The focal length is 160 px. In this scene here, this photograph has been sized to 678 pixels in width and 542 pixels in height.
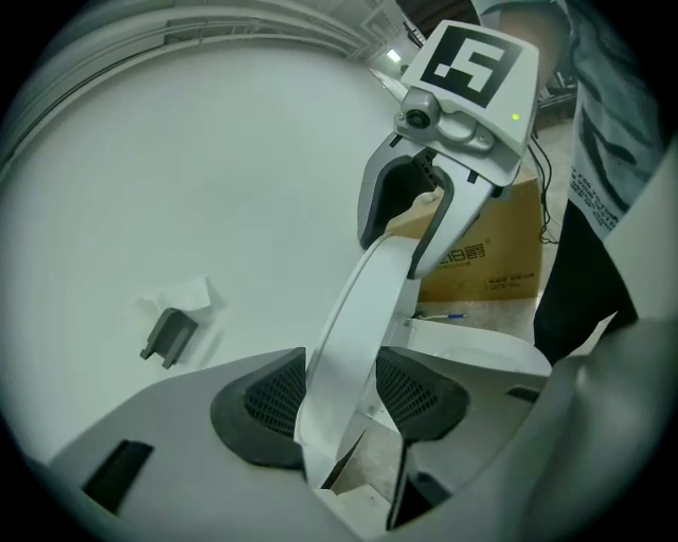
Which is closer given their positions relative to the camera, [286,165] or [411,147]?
[411,147]

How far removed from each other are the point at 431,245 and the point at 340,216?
2.537ft

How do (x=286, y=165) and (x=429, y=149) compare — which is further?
(x=286, y=165)

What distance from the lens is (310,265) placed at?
0.69m

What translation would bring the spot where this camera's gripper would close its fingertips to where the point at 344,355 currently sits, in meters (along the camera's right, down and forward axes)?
(-0.005, -0.002, -0.020)

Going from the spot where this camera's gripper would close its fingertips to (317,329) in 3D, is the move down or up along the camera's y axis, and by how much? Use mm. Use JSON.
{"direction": "down", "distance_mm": 204}

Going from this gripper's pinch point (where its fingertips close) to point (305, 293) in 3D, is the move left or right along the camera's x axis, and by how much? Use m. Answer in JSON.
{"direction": "left", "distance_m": 0.150}

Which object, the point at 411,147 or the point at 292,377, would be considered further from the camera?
the point at 411,147

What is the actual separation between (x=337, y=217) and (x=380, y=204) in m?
0.71

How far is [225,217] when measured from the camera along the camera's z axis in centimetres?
49.8

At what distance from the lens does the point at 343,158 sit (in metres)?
0.92

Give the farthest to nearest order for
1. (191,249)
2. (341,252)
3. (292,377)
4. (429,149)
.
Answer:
(341,252), (191,249), (429,149), (292,377)

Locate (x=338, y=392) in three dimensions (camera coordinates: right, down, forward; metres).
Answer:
(-0.001, 0.077, 0.087)

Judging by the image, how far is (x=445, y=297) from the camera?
897 millimetres

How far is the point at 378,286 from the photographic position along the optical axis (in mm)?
105

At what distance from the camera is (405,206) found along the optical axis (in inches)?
6.48

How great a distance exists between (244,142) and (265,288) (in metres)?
0.67

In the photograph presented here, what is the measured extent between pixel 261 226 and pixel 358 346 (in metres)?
0.62

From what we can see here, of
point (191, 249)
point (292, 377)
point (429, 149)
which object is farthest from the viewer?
point (191, 249)

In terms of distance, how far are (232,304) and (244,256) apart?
173 mm

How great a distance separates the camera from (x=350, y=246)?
2.761 feet

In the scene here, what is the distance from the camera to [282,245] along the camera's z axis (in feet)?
2.04

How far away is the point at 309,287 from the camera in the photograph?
669mm

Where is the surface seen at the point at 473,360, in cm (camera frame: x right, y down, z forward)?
(39.9, 27.3, 36.1)

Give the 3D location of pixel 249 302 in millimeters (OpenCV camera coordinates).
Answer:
(-320, 115, 520)

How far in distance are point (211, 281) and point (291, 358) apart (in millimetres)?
554

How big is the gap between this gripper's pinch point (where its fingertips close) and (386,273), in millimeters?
56
